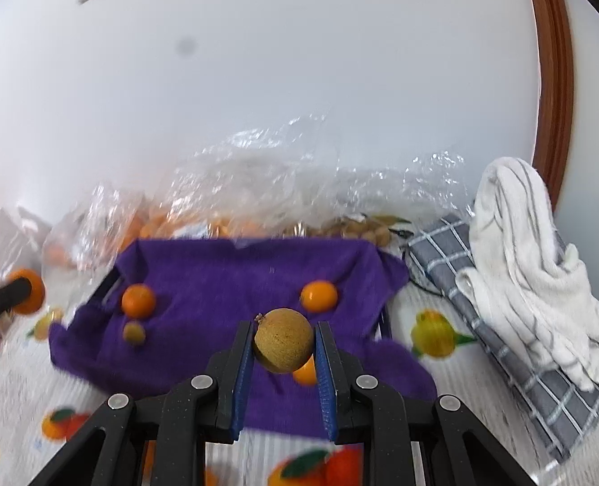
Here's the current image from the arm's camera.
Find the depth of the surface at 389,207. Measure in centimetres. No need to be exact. 32
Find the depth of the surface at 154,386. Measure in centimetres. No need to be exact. 17
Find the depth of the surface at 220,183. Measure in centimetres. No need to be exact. 38
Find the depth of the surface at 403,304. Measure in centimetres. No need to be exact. 29
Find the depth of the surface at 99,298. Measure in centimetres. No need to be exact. 27
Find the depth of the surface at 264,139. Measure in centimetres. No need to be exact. 34
